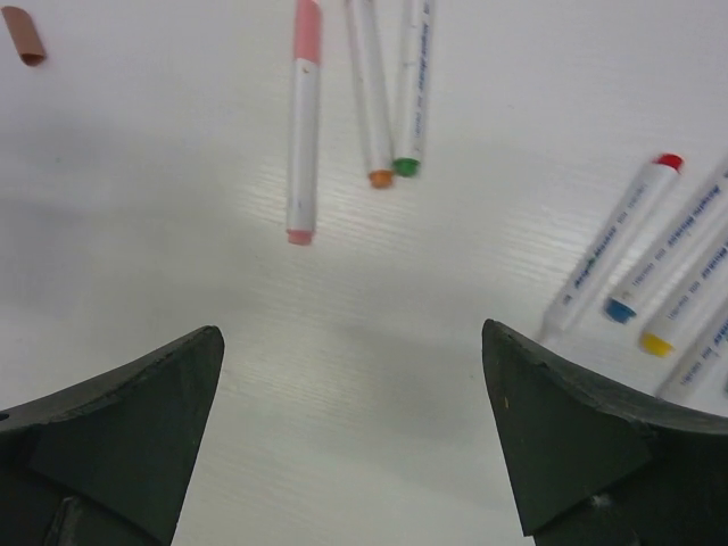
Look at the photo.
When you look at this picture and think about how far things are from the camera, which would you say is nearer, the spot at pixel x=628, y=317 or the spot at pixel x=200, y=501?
the spot at pixel x=628, y=317
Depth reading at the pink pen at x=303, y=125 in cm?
22.9 centimetres
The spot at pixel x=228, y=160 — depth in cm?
23.9 centimetres
